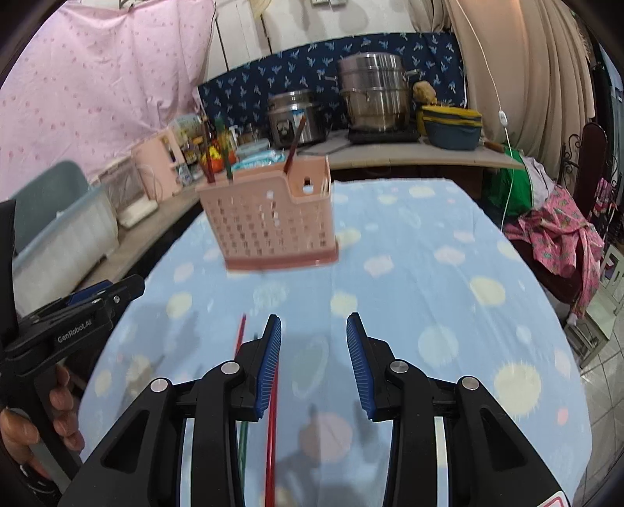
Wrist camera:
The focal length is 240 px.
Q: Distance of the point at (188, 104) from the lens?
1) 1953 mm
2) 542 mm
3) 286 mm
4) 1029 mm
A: 4
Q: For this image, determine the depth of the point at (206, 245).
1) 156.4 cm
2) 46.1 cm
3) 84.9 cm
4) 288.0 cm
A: 2
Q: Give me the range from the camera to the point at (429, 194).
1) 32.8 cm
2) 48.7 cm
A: 2
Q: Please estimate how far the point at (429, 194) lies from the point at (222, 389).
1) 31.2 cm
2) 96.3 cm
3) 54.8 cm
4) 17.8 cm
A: 3
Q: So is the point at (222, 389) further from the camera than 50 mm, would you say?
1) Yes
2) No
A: 1
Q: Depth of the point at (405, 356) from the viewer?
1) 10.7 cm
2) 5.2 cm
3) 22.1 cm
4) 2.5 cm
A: 3
